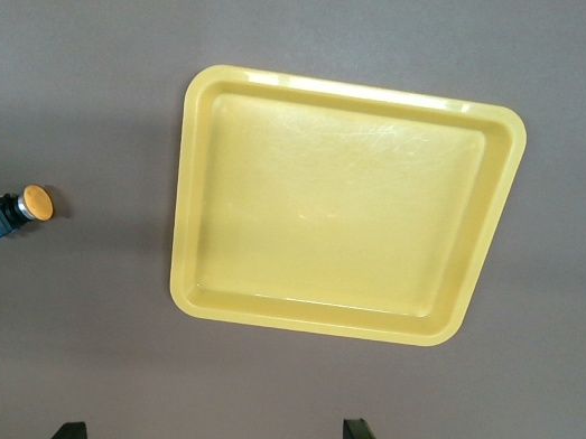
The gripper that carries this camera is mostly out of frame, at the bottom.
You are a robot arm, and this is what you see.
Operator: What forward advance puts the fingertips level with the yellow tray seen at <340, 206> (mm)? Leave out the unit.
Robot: 316
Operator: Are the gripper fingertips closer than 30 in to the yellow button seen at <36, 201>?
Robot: yes
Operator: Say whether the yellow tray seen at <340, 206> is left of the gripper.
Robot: no
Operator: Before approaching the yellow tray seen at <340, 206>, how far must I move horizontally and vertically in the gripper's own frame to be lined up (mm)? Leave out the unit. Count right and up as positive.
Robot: (117, 93)
